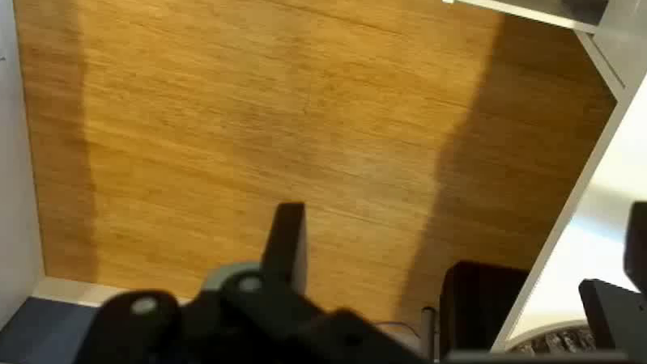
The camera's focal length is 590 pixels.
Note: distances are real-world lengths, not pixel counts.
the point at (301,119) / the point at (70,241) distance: 0.9m.
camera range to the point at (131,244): 1.8m.
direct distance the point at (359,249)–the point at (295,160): 0.3m.
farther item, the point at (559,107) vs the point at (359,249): The point at (359,249).
